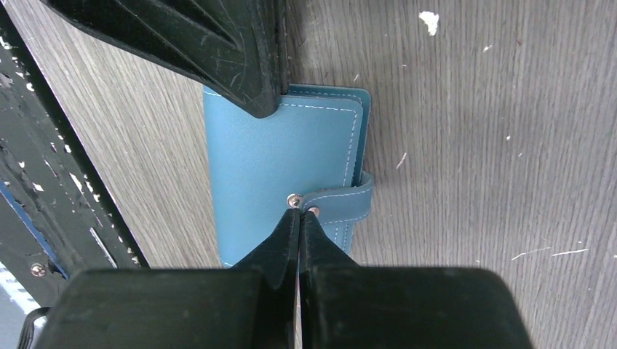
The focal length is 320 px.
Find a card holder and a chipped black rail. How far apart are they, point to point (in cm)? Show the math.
Card holder: pixel (286, 154), depth ≈ 14.4 cm
Chipped black rail: pixel (50, 178), depth ≈ 19.3 cm
Gap in the image plane ≈ 15.0 cm
Depth gap = 19.3 − 14.4 = 4.9 cm
Total distance = √(gap in the image plane² + depth gap²) = √(15.0² + 4.9²) = 15.8 cm
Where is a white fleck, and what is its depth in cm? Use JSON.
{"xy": [427, 16], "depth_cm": 13.0}
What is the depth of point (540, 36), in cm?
12.9
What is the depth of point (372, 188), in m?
0.151
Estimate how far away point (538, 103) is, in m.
0.141
